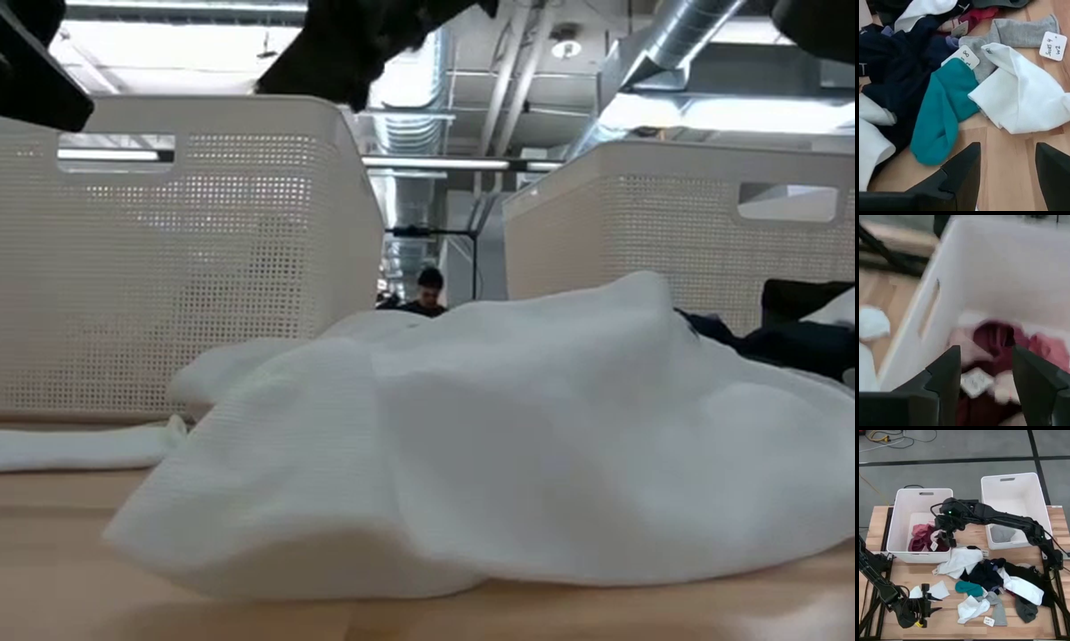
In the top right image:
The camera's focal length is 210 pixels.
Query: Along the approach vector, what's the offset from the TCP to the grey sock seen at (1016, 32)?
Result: roughly 0.262 m
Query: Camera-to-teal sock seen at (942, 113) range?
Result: roughly 0.258 m
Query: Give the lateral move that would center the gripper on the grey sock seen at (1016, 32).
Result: right: 0.032 m
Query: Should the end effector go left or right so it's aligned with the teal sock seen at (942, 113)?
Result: left
